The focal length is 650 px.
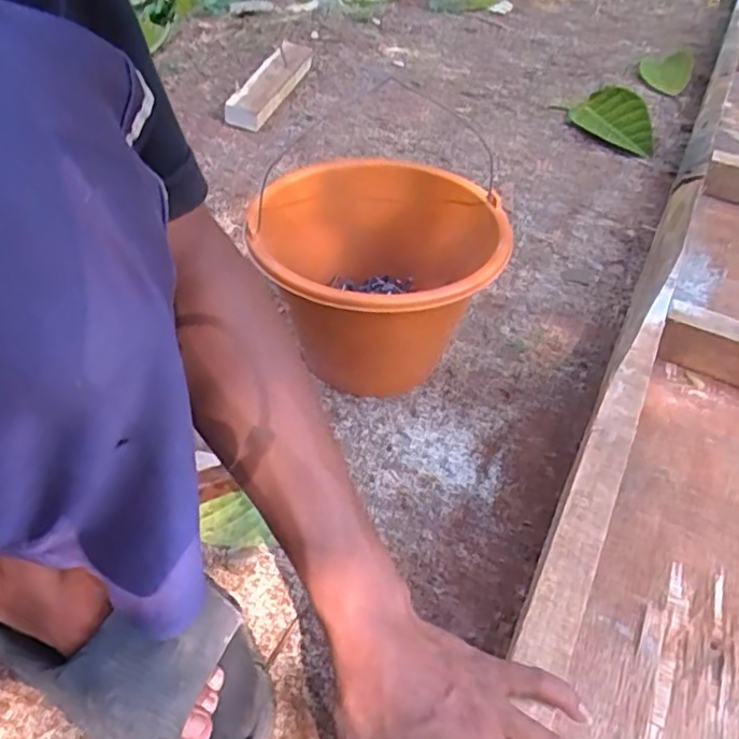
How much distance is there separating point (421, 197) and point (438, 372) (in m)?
0.189

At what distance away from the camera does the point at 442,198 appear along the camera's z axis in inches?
26.65

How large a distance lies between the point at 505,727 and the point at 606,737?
4.59 inches

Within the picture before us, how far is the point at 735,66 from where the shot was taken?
4.169 ft

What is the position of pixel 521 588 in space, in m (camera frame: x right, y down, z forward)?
(0.124, 0.179, 0.541)

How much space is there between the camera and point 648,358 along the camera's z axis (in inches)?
23.84

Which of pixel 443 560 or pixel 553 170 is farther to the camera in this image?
pixel 553 170

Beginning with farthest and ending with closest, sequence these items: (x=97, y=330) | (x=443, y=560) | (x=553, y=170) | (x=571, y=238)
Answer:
(x=553, y=170)
(x=571, y=238)
(x=443, y=560)
(x=97, y=330)

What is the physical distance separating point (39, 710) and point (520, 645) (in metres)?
0.334

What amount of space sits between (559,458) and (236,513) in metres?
0.309

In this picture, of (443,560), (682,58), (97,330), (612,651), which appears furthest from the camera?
(682,58)

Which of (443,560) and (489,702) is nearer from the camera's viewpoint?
(489,702)

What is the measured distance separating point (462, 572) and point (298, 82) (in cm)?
98.9

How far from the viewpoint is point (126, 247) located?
0.160 metres

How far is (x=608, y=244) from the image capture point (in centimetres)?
88.1

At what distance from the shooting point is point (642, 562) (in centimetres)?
52.8

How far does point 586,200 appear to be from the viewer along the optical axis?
0.948m

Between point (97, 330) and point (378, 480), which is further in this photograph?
point (378, 480)

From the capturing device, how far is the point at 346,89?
1214 mm

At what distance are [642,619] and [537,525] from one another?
11.5 centimetres

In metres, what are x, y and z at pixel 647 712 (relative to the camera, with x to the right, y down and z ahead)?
(0.188, 0.232, 0.451)

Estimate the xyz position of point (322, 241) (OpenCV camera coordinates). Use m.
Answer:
(-0.053, -0.143, 0.718)

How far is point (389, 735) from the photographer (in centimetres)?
35.6
